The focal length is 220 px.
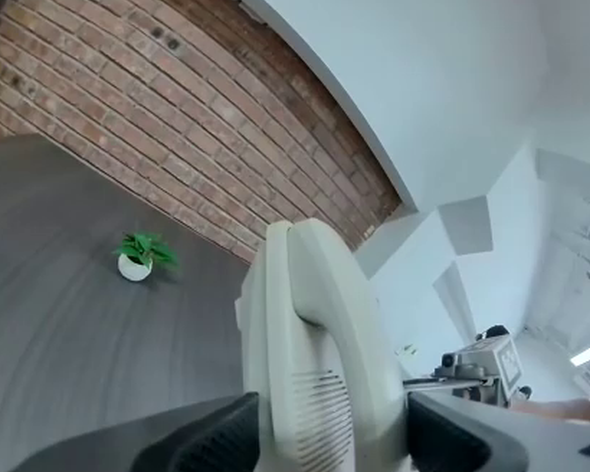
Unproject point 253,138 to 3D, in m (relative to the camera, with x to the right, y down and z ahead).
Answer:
(-0.142, -0.331, 0.743)

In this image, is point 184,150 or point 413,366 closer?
point 184,150

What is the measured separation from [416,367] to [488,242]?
1.70 m

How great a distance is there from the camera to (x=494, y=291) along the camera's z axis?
4.725 feet

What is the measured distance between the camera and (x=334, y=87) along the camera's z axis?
656 mm

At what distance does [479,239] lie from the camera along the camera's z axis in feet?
2.77

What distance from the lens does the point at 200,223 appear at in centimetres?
78.4

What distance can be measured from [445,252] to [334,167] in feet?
2.32

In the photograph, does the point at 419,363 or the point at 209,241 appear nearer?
the point at 209,241

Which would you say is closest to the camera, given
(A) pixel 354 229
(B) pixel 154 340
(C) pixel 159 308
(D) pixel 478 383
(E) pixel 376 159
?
(D) pixel 478 383

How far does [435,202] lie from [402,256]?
28.7 cm

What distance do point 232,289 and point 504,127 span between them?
4.937 feet

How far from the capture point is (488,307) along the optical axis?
1538 mm

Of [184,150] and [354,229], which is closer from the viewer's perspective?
[184,150]

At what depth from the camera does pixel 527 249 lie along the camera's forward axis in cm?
140.7

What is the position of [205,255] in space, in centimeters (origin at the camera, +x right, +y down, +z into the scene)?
(-28.6, 5.4, 68.3)

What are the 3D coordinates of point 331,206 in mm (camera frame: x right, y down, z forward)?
(151, -126, 915)

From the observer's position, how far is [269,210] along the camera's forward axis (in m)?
0.85

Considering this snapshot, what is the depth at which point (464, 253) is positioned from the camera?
0.96m

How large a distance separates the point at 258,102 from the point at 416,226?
2.507ft

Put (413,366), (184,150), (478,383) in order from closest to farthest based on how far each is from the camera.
(478,383)
(184,150)
(413,366)

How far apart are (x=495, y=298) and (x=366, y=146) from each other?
6.639 ft

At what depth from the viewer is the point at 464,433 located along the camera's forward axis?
0.03 meters
